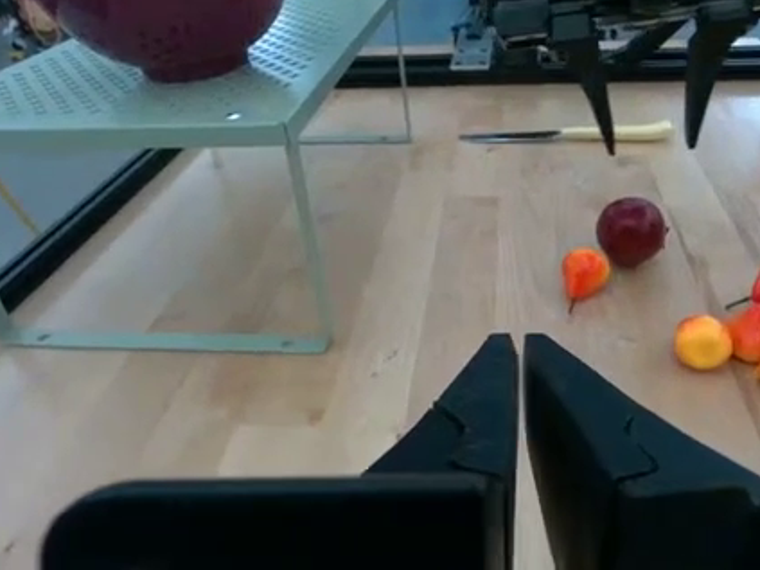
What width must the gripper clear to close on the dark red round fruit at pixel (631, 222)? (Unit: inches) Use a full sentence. The dark red round fruit at pixel (631, 222) is roughly 1.8 inches across.
